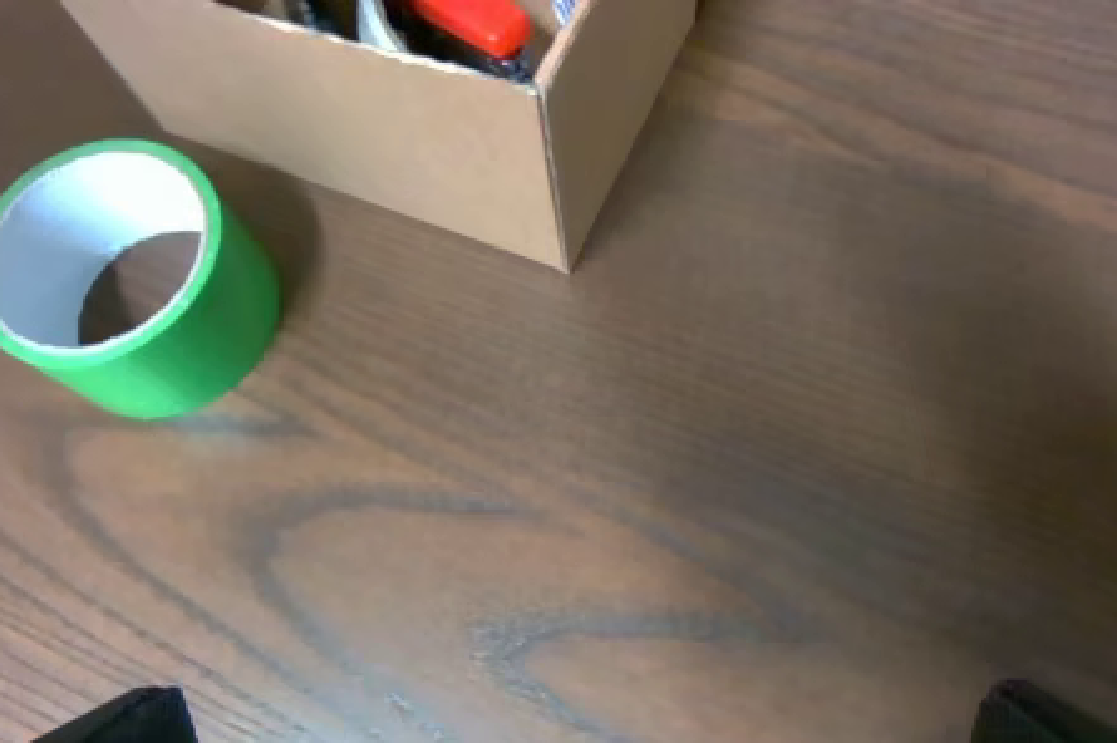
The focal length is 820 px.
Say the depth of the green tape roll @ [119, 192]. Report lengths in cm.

30.3 centimetres

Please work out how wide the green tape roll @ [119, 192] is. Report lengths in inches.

3.9 inches

